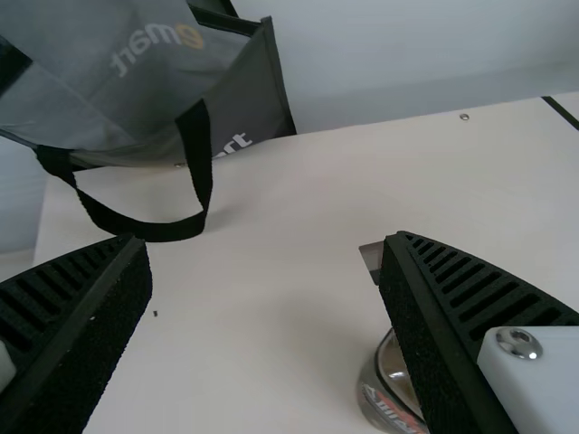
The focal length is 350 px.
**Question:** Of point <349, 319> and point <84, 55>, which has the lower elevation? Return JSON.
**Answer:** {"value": "point <349, 319>"}

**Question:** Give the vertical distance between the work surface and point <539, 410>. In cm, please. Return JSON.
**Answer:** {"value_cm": 29.6}

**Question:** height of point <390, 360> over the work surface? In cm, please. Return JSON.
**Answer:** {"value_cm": 12.0}

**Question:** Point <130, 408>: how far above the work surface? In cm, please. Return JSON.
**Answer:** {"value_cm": 0.0}

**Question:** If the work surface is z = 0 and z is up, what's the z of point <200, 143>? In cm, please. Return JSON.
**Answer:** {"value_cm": 16.0}

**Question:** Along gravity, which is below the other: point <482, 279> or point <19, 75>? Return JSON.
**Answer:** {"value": "point <19, 75>"}

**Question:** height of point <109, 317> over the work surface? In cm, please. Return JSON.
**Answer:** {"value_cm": 26.7}

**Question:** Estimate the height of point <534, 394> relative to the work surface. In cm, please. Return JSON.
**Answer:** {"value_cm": 29.6}

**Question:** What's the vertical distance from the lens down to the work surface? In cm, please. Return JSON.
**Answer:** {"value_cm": 35.7}

